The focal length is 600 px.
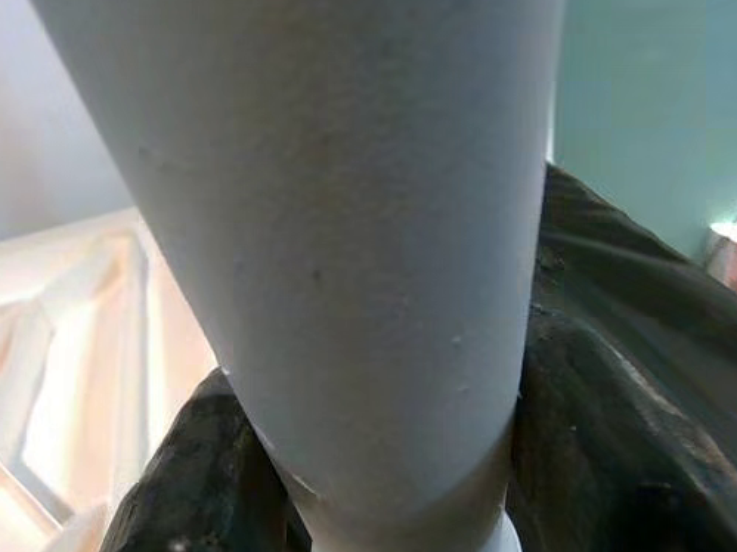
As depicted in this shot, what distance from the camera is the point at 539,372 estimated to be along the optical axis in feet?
0.23

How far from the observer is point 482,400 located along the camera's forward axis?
63mm

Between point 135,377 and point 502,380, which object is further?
point 135,377

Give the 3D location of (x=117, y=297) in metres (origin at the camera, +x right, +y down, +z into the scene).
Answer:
(-0.178, 0.015, 0.413)

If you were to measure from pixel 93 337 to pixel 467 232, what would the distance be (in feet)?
1.20

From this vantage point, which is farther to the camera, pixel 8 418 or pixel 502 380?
pixel 8 418

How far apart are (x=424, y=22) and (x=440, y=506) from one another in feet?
0.17

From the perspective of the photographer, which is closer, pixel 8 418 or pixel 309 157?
pixel 309 157

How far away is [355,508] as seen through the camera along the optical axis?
6.6 centimetres

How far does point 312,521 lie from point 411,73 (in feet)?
0.18

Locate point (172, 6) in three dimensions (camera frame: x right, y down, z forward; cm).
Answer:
(-1.4, -2.0, 4.3)

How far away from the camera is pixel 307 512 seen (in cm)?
7.2

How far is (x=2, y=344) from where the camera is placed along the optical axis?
382 millimetres

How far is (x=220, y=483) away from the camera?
59mm

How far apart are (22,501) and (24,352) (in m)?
0.15

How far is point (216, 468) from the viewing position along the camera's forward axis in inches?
2.37

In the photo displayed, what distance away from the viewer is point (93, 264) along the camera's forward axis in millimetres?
471

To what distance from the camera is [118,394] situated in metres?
0.29

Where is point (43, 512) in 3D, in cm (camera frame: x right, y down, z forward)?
(-13.2, 9.6, 23.3)
